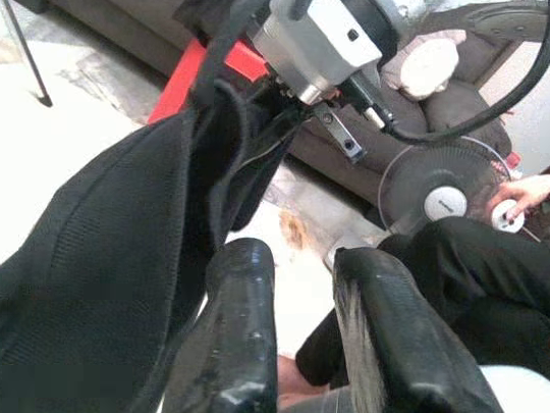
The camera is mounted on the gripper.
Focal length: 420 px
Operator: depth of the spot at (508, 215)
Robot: 87.1 centimetres
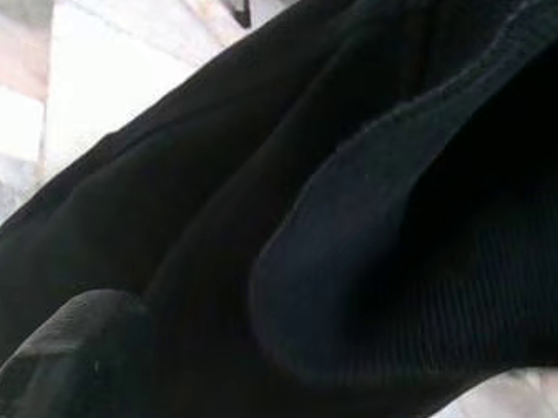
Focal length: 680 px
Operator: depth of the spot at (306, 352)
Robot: 9.1 centimetres
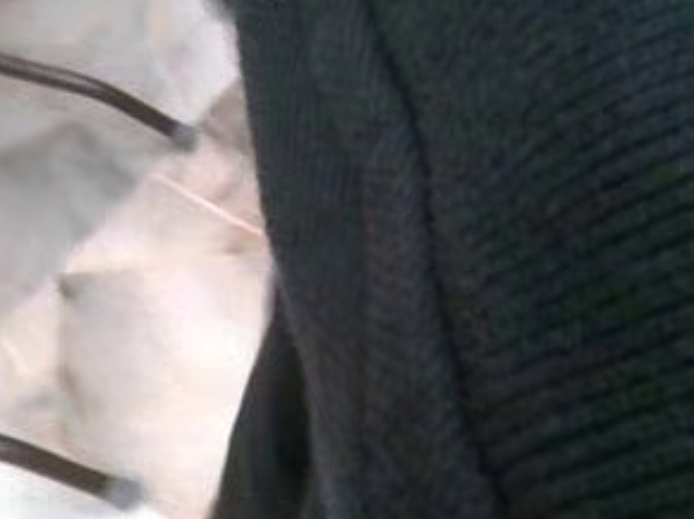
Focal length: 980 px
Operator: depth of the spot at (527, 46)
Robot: 6.2 centimetres
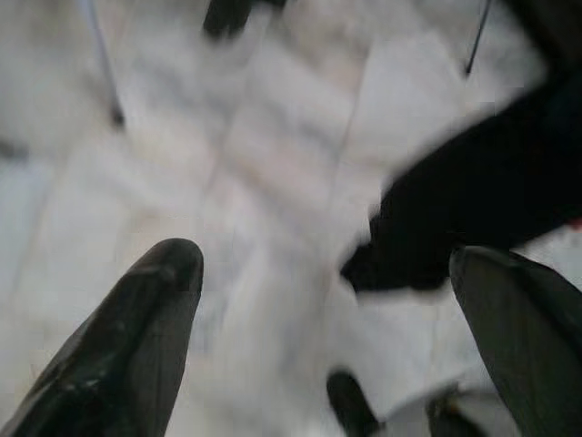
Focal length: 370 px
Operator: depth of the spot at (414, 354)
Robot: 77.3 centimetres
